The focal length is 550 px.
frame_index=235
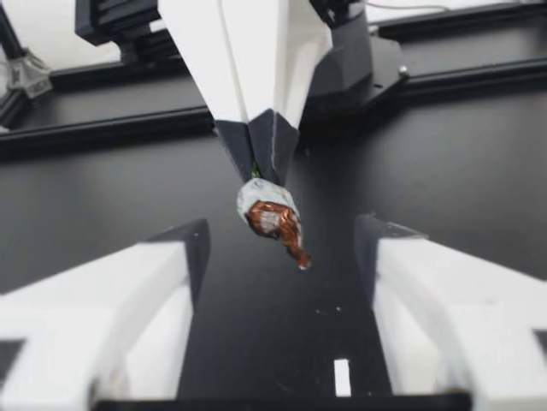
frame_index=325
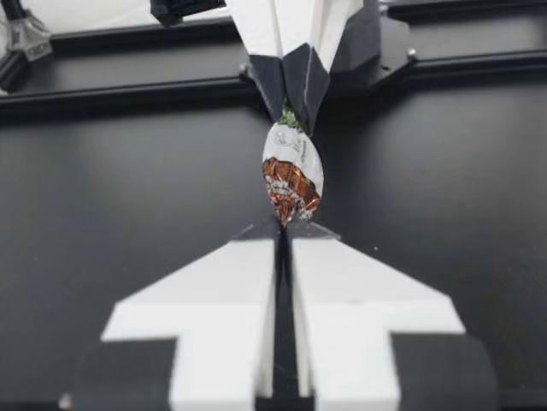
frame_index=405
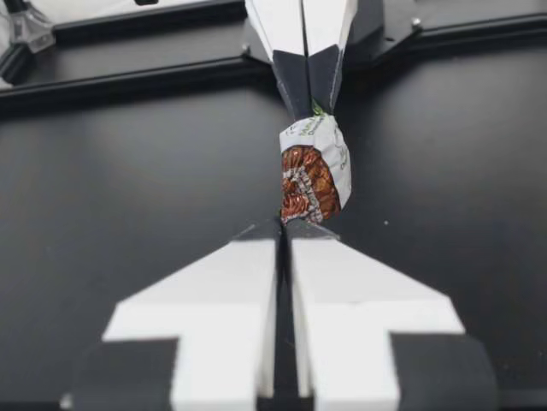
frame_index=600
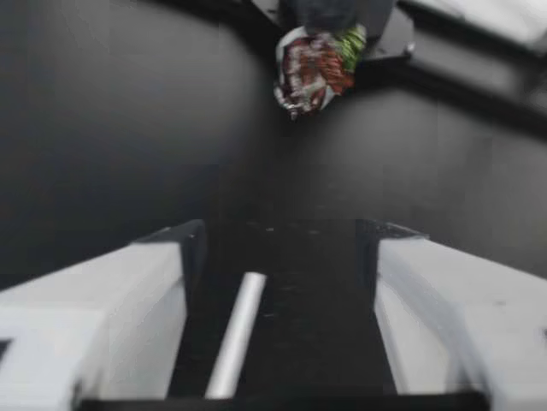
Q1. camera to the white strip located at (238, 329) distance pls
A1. 33.1 cm

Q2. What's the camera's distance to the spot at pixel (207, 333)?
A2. 32.3 cm

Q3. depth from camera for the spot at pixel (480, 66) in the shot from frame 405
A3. 54.8 cm

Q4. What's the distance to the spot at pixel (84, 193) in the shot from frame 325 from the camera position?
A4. 52.3 cm

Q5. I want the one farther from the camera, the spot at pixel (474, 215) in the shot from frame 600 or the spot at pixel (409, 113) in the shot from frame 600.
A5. the spot at pixel (409, 113) in the shot from frame 600

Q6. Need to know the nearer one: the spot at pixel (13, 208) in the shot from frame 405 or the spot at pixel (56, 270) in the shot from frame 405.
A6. the spot at pixel (56, 270) in the shot from frame 405

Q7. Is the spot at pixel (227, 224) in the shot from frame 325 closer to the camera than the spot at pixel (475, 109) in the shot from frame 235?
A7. yes

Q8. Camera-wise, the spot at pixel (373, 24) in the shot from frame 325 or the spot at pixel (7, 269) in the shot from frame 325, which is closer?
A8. the spot at pixel (7, 269) in the shot from frame 325

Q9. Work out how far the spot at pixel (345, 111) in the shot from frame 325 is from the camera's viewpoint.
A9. 57.3 cm

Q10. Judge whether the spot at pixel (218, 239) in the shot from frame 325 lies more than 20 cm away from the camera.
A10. yes

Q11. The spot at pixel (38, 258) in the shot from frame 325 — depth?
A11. 46.2 cm

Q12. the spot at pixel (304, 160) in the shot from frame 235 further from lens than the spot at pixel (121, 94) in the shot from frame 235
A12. no

